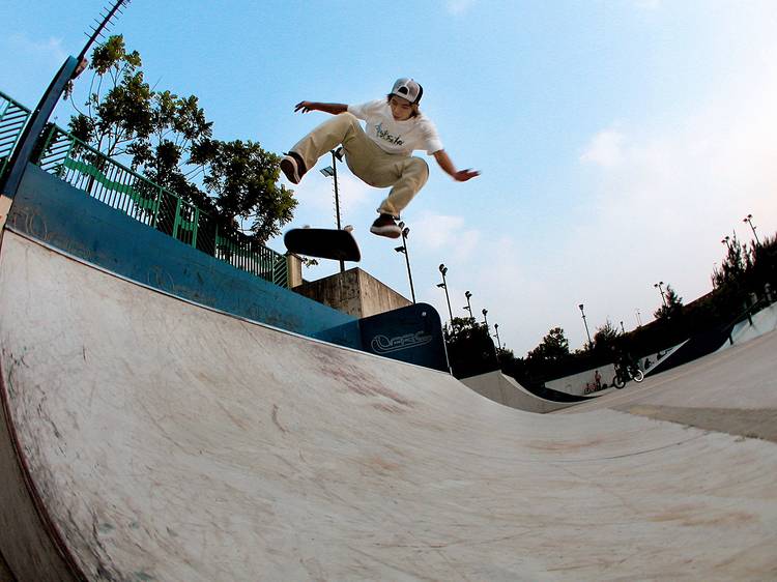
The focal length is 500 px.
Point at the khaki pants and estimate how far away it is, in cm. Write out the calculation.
Location: (367, 161)
Opposite edges: (313, 129), (419, 190)
Size in the image = sqrt((419 - 313)**2 + (190 - 129)**2) = 122 px
Actual size ~ 92.3 cm
Distance = focal length * actual size / size in the image = 500 * 92.3 / 122 = 378.3 cm
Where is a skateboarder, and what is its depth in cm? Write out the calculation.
Location: (378, 147)
Opposite edges: (308, 135), (478, 172)
Size in the image = sqrt((478 - 308)**2 + (172 - 135)**2) = 174 px
Actual size ~ 130.4 cm
Distance = focal length * actual size / size in the image = 500 * 130.4 / 174 = 374.7 cm
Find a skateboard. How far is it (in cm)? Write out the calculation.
Location: (323, 243)
Opposite edges: (283, 238), (361, 252)
Size in the image = sqrt((361 - 283)**2 + (252 - 238)**2) = 79 px
Actual size ~ 70.2 cm
Distance = focal length * actual size / size in the image = 500 * 70.2 / 79 = 444.3 cm
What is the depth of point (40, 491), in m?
1.44
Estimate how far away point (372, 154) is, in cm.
375.4
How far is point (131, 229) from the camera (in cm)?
593.2
